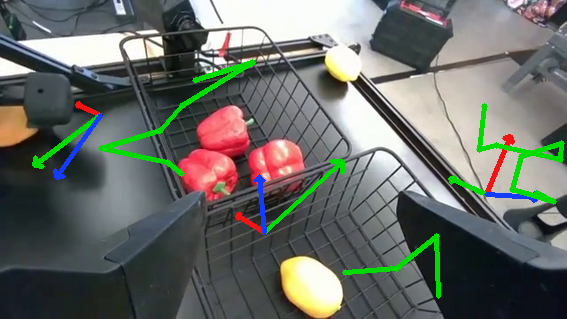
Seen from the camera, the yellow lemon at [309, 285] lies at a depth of 0.32 m.
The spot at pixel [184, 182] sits 0.37 m from the camera.
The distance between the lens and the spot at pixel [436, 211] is 0.09 m.
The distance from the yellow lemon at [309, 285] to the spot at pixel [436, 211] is 0.27 m.
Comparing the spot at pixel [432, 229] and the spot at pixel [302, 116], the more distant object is the spot at pixel [302, 116].
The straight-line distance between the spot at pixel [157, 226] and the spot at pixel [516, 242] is 0.09 m.
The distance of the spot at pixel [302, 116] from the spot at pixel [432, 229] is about 0.49 m.
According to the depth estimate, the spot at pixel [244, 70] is 0.60 m from the camera.
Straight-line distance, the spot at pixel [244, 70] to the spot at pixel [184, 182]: 0.31 m.
